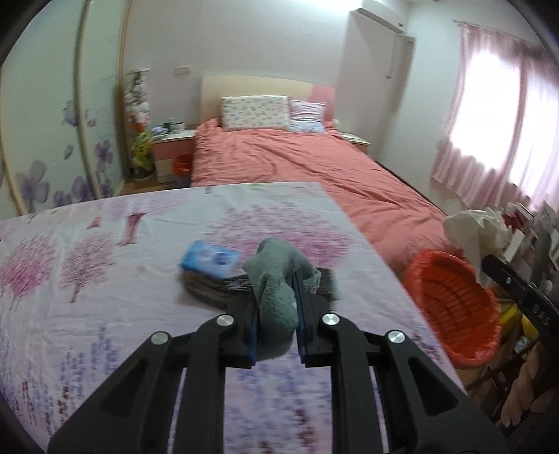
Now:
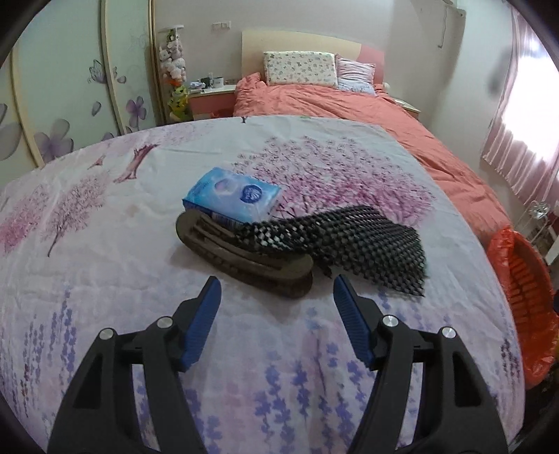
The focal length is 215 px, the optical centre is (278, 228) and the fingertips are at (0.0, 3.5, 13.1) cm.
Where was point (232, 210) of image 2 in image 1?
[212, 270]
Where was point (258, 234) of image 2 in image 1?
[228, 283]
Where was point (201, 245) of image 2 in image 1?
[196, 291]
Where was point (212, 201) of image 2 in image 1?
[198, 265]
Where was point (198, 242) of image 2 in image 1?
[194, 289]
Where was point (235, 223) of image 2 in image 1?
[214, 278]
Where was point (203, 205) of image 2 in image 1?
[194, 268]
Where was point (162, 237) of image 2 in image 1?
[168, 288]
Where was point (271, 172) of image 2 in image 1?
[232, 239]
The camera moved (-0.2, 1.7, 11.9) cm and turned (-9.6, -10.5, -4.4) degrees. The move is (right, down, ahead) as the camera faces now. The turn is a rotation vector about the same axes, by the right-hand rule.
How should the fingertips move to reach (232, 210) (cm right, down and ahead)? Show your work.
In image 1: (212, 270)
Lens distortion: too large to triangulate
Depth ~ 16.1 cm
Right of the camera ~ -3.6 cm
Down from the camera ~ -1.3 cm
From the fingertips = (right, down, depth) - fingertips = (-3.6, -1.3, 16.1) - (0.0, 3.5, 13.1) = (-3.6, -4.8, 3.0) cm
Would closing now pinch that exact spot? no
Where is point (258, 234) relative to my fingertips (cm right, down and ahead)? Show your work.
In image 1: (228, 283)
Lens distortion: too large to triangulate
Depth ~ 13.6 cm
Right of the camera = (x - centre x) * depth / focal length = (258 - 278) * 13.6 / 215 = -1.3 cm
Down from the camera = (y - centre y) * depth / focal length = (234 - 228) * 13.6 / 215 = 0.4 cm
From the fingertips = (right, down, depth) - fingertips = (-1.3, 0.4, 13.6) - (0.0, 3.5, 13.1) = (-1.3, -3.1, 0.5) cm
Would closing now pinch that exact spot? no
